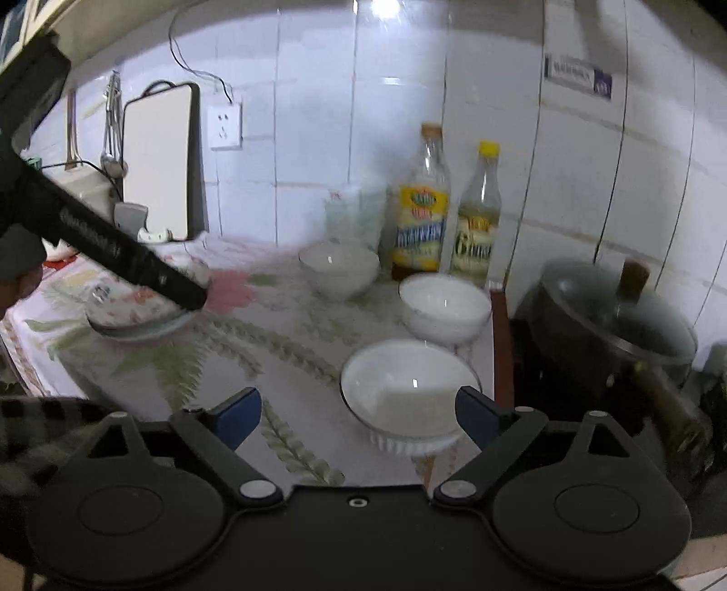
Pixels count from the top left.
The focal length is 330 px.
**i need the depth for the point at (535, 92)
Give it in centimetres.**
I'd say 37.9 centimeters.

**So which is further, the point at (151, 433) or the point at (178, 363)?**
The point at (178, 363) is deeper.

**Given the point at (167, 342) and the point at (331, 298), return the one farther from the camera.**
I think the point at (331, 298).

**I'd like the distance from the camera to the point at (460, 543). Give it in centimetres.**
4.3 centimeters.

**Tell me how far into the scene the point at (436, 336) sits, measured from the camera. Give it in centimetres.**
38.1 centimeters.

**What distance separates the point at (460, 543) from the point at (178, 363), in centimetres?**
Around 38.9 centimeters.

**Tell me how far it is between the point at (331, 298) and the point at (535, 92). Give it in centimetres.**
Somewhere around 45.6 centimeters.

